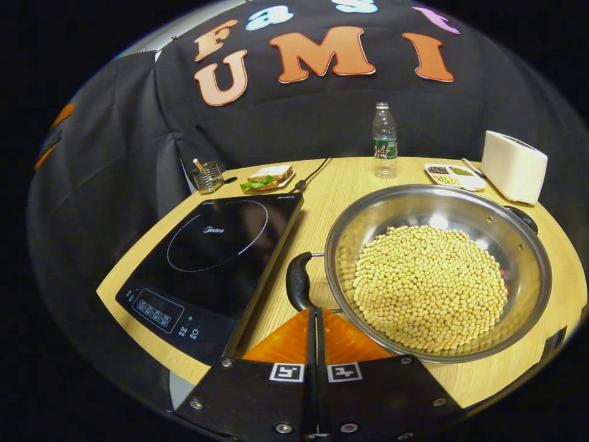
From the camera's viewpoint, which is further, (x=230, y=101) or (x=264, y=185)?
(x=230, y=101)

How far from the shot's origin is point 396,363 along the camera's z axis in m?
0.056

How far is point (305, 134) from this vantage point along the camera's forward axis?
700mm

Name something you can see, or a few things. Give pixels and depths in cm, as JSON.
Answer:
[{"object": "cooktop", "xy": [214, 258], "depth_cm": 25.7}]

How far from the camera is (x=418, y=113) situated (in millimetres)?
504

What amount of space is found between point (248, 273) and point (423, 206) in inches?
11.11

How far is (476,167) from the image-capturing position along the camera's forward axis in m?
0.406

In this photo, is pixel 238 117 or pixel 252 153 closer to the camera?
pixel 238 117

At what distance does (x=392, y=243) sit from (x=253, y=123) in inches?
29.35

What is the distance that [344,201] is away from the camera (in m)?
0.410

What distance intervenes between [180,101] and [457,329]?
1.158 metres

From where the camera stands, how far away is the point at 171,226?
48.1 cm

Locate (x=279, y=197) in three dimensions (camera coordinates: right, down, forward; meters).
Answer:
(-0.029, -0.049, 0.369)

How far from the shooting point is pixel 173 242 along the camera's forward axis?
1.030ft

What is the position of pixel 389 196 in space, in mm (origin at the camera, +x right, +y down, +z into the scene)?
(142, -44, 270)

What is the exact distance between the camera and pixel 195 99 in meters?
0.636

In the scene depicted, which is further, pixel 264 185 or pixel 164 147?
pixel 164 147

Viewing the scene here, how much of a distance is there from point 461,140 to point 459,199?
562mm
